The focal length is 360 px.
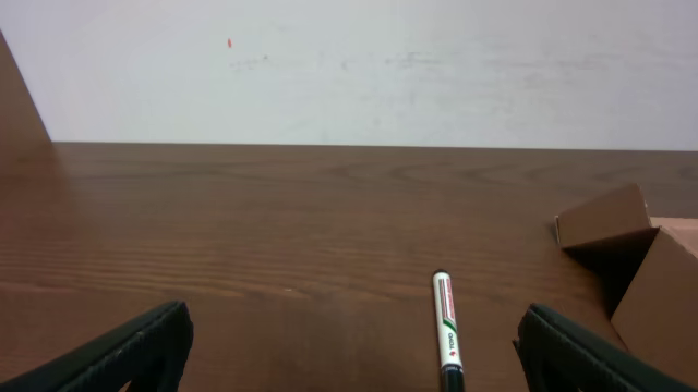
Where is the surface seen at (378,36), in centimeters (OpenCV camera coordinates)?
(4.0, -23.4, 51.2)

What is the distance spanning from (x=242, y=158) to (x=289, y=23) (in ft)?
0.720

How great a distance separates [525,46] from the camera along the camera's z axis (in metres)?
0.508

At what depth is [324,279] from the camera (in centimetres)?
34.5

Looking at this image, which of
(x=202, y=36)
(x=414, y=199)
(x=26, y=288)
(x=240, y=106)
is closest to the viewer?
(x=26, y=288)

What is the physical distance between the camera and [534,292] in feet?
1.082

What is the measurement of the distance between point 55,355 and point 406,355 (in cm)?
27.4

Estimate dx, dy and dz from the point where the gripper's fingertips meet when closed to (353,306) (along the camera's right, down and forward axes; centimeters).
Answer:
(0.3, 6.4, 22.1)

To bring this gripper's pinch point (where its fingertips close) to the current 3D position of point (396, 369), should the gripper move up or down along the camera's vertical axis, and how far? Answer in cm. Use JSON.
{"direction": "down", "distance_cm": 9.5}

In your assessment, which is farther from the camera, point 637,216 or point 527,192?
point 527,192

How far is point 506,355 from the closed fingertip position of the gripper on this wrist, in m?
0.233

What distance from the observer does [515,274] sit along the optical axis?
350mm

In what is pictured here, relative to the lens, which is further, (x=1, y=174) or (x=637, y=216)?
(x=1, y=174)

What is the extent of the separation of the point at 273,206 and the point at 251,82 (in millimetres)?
227

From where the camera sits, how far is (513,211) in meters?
0.444

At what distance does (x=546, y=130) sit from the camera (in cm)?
57.5

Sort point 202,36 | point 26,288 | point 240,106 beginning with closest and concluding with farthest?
point 26,288 → point 202,36 → point 240,106

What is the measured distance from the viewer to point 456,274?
0.350m

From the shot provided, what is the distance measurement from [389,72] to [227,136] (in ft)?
0.976

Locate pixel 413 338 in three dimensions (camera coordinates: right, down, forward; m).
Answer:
(0.051, 0.115, 0.287)

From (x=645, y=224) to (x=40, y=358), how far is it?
470mm

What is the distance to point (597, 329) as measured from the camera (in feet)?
0.959

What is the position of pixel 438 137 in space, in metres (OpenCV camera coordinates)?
(0.146, -0.099, 0.592)

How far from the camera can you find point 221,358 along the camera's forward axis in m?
0.272

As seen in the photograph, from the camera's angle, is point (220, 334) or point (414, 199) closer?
point (220, 334)

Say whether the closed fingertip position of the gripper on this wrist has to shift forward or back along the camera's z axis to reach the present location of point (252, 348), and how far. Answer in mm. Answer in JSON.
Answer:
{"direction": "forward", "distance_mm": 184}

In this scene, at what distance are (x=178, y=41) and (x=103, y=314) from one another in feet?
1.344
